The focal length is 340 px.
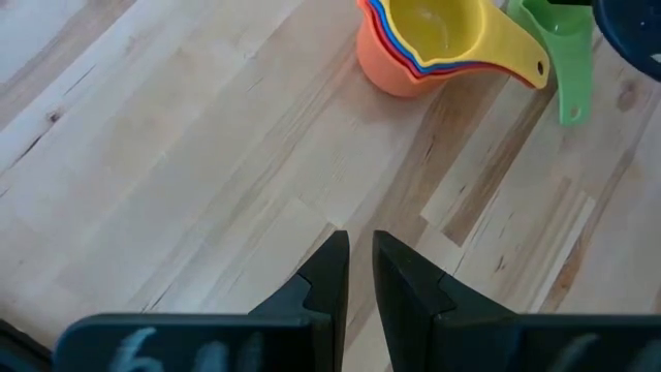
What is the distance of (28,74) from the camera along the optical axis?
0.742 ft

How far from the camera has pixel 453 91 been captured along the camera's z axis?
0.942ft

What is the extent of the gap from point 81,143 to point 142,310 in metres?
0.122

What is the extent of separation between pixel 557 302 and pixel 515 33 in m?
0.223

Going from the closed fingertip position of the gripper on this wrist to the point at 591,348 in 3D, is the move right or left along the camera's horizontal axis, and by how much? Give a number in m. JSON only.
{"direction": "right", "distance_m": 0.018}

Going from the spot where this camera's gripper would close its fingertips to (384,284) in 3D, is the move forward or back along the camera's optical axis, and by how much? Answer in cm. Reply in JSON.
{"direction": "back", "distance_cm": 2.1}

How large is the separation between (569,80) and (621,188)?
12.1 cm

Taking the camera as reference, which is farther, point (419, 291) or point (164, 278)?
point (164, 278)

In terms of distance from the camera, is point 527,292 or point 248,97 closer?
point 248,97

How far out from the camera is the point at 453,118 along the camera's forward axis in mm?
285

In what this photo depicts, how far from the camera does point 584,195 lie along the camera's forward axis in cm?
30.1

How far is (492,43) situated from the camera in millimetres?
224

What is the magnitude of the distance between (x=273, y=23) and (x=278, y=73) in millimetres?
42

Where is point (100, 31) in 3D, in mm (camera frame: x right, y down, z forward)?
(-167, -113, 238)

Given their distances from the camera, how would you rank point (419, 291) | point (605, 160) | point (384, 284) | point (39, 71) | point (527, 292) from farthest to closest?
point (605, 160) > point (527, 292) > point (39, 71) > point (384, 284) > point (419, 291)

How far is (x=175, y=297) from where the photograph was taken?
0.229 m

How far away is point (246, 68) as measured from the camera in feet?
0.837

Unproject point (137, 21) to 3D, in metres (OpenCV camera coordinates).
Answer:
(-0.143, -0.123, 0.243)

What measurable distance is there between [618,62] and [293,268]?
0.367 m

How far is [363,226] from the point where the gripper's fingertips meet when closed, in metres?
0.151

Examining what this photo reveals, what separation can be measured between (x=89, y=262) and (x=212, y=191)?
0.092 m

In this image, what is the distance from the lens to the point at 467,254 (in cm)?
27.4

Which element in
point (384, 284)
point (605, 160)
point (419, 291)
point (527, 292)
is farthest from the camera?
point (605, 160)

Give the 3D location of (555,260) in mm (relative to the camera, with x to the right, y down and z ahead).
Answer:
(194, 63, 289)

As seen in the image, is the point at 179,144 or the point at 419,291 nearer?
the point at 419,291

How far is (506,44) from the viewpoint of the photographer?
229 millimetres

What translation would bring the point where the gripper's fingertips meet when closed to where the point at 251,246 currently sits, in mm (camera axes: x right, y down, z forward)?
(-69, 23, 133)
